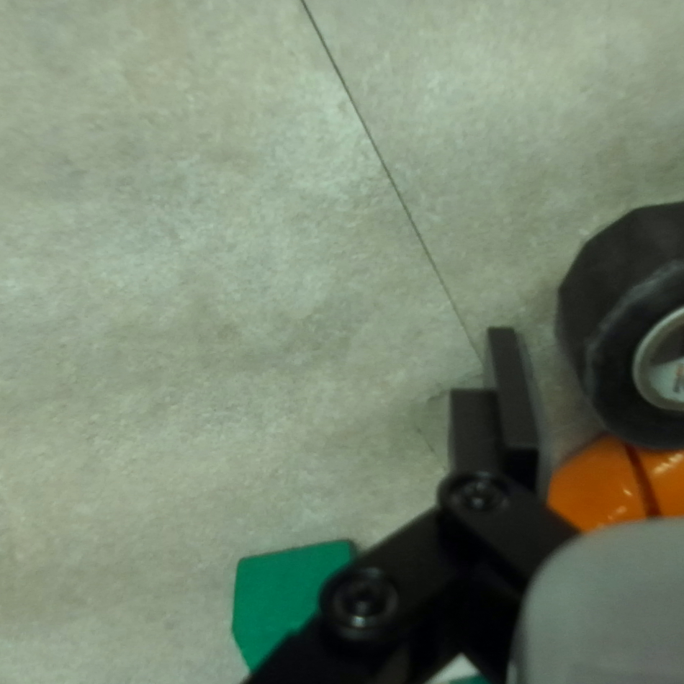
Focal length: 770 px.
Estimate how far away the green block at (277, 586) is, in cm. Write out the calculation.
Real size: about 3.8 cm
Opposite edges: (231, 627), (329, 542)
Size in the image = sqrt((329 - 231)^2 + (627 - 542)^2) = 130 px
Distance from the camera = focal length * real size / size in the image = 770 * 3.8 / 130 = 22.5 cm
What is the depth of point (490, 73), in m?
0.169
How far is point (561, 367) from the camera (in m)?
0.216
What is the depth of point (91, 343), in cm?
19.5
